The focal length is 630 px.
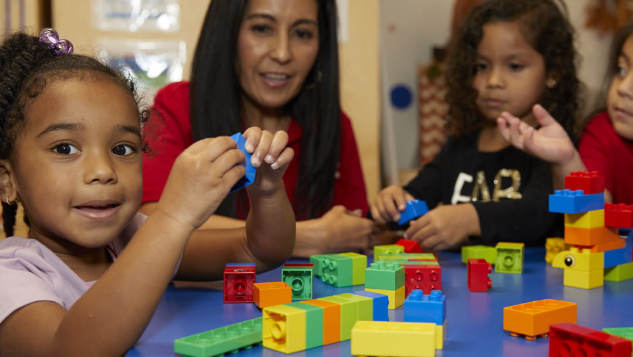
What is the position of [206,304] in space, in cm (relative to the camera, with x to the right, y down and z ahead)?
(-14, 16, 81)

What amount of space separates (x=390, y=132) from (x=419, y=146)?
24 centimetres

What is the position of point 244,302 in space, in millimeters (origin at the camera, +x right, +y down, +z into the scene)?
(-92, 158, 812)

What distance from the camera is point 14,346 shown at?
0.64 metres

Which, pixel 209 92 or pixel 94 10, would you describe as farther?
pixel 94 10

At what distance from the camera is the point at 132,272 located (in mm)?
643

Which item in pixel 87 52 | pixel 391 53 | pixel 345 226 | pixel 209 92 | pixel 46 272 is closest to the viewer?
pixel 46 272

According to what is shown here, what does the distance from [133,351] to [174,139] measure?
869 mm

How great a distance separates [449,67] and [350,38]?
0.37 m

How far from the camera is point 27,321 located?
0.64m

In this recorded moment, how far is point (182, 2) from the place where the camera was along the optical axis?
1.97 metres

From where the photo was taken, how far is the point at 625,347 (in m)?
0.52

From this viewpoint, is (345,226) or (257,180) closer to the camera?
(257,180)

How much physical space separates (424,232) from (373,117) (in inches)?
35.6

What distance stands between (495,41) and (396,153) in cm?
115

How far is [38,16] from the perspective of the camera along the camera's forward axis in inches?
75.9

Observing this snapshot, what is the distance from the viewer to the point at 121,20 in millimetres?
1954

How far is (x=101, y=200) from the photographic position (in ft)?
2.55

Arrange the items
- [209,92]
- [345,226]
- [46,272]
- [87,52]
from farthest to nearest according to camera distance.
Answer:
[87,52] > [209,92] > [345,226] > [46,272]

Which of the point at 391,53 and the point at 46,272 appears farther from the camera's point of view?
the point at 391,53

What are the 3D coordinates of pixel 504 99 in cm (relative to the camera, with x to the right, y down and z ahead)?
(48, -20, 160)

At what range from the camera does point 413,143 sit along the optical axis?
280cm

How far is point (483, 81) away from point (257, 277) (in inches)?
36.5
